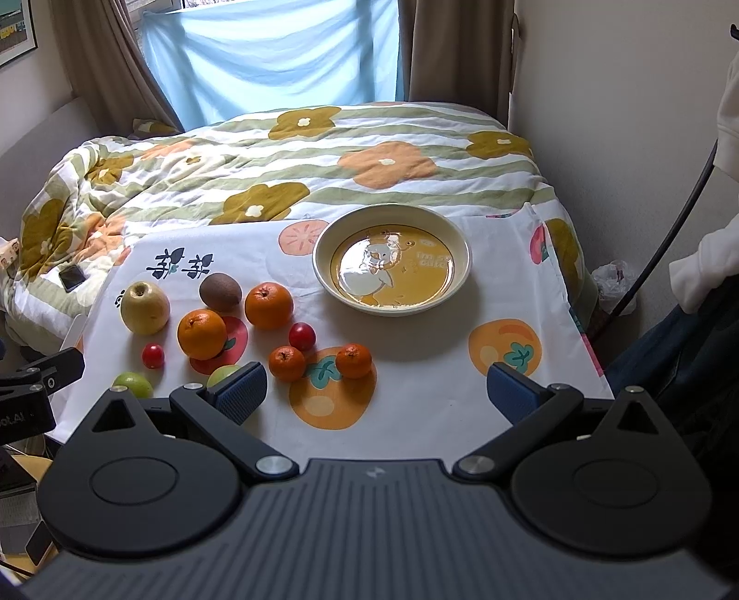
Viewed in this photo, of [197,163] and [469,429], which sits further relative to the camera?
[197,163]

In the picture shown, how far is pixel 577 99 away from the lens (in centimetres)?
86.3

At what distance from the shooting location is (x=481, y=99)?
1414 mm

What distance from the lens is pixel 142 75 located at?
1210 millimetres

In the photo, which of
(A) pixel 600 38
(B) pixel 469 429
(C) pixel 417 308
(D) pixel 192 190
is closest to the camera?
(B) pixel 469 429

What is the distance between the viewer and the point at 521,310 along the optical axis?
1.338 ft

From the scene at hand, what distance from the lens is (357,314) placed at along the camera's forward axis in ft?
1.37

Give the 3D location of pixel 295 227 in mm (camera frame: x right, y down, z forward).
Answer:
(-125, -92, 532)

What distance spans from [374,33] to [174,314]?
1.57 metres

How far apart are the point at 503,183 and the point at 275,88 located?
1.26 metres

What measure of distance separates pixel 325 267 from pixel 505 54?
139.5 centimetres

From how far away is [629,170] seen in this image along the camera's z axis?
70.8 cm

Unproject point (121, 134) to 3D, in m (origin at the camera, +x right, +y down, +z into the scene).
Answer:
(-1.425, -0.855, 1.415)

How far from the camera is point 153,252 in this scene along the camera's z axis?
51.4cm

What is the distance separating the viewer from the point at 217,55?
4.299 ft

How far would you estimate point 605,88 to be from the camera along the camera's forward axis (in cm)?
70.8

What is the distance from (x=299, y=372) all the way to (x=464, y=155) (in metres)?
0.93

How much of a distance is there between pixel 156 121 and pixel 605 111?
2.03 meters

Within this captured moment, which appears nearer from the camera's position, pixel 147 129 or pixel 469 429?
pixel 469 429

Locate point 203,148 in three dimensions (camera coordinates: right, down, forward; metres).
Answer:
(-0.664, -0.533, 1.152)

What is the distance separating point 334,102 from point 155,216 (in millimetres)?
1085

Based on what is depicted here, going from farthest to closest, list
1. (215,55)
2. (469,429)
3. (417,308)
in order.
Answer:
(215,55)
(417,308)
(469,429)

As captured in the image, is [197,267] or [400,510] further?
[197,267]
